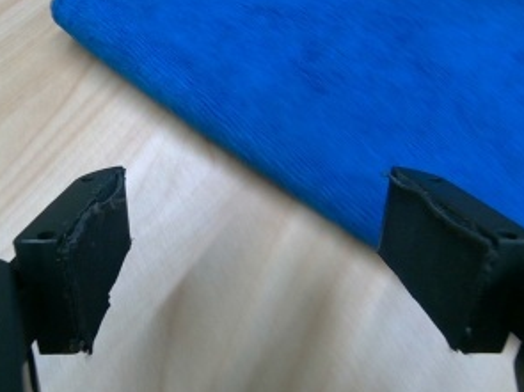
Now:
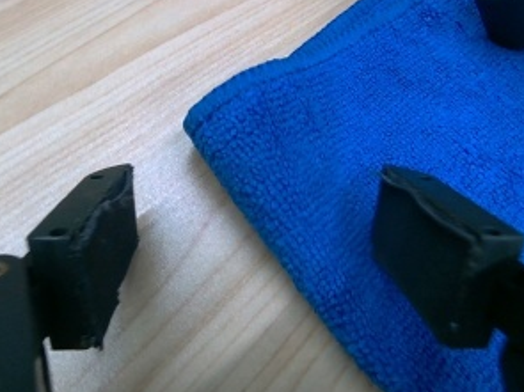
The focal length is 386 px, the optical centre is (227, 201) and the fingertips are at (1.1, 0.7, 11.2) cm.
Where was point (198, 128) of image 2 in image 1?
[60, 5]
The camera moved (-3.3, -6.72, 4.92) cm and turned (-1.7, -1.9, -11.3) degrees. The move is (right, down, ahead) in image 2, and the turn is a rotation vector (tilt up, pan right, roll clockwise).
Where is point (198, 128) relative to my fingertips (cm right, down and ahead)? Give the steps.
In image 1: (60, 5)
Lens distortion: small
Without the rotation = (60, 5) rotated by (1.7, 1.9, 11.3) degrees = (115, -35)
Disparity in y = -35 - 128 = -163 px
Pixels from centre = -35 - 201 = -236 px
Depth = (focal length * move down - pixels from centre * move ahead) / disparity = (386 * (-6.72) - (-236) * 4.92) / (-163) = (-2593.92 - (-1161.12)) / (-163) = -1432.8 / (-163) = 8.8 cm
Right of the camera = (x - centre x) * depth / focal length = (198 - 227) * 8.8 / 386 = -0.7 cm
Down from the camera = (y - centre y) * depth / focal length = (128 - 201) * 8.8 / 386 = -1.7 cm
Offset = (right, down, depth) - fingertips = (-0.7, -1.7, 8.8) - (1.1, 0.7, 11.2) = (-1.8, -2.4, -2.4) cm
Between the fingers? no
